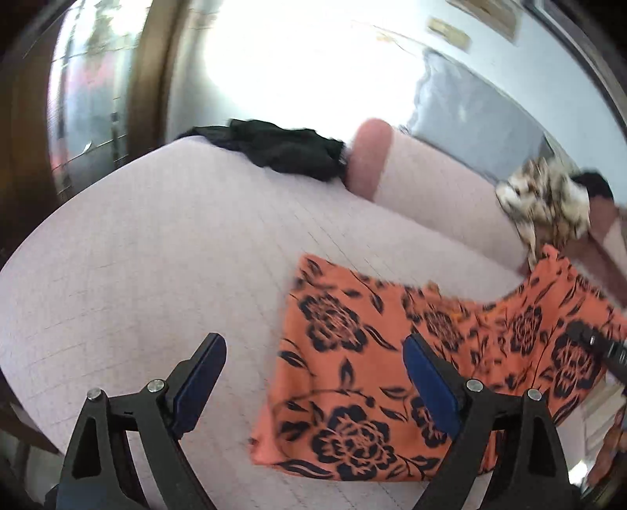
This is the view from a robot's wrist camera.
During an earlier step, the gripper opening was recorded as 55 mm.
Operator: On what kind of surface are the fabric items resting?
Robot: A pale, upholstered seat-like surface.
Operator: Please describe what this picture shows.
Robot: A two-fingered gripper is positioned over a pale upholstered surface on which an orange cloth with a dark floral pattern is spread, with other fabrics and cushions behind it.
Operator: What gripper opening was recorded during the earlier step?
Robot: The recorded gripper opening was 55 mm.
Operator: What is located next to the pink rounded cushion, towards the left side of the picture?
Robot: A crumpled black cloth is next to the pink rounded cushion.
Operator: Give the 3D distance separating the garment at pixel (352, 373) and the surface at (442, 423).
Robot: 5.6 in
